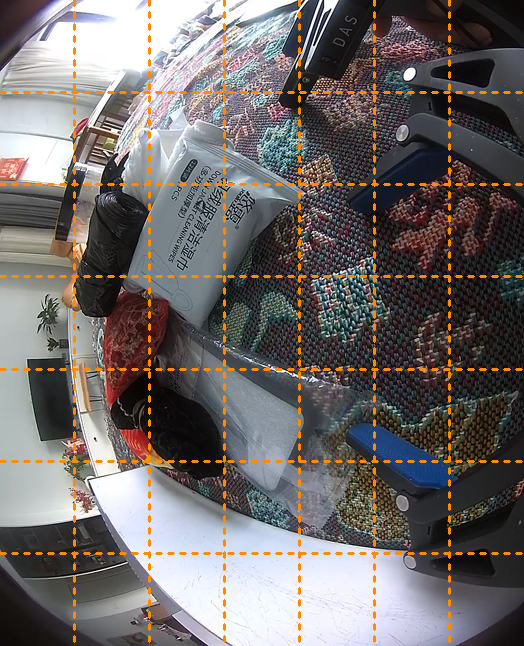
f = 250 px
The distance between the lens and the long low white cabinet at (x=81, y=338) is 2.030 m.
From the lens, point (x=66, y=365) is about 1.937 m away.
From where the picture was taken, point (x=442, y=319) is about 0.088 m away.
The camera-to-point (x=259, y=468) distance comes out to 0.134 m.
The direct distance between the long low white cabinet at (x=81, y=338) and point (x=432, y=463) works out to 2.908 m.
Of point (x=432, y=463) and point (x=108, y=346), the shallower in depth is point (x=432, y=463).
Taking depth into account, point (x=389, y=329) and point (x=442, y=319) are 0.025 m apart.
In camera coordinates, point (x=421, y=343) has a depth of 0.093 m.
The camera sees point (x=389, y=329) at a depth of 0.103 m.
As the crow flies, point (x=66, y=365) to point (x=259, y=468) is 2.941 m.
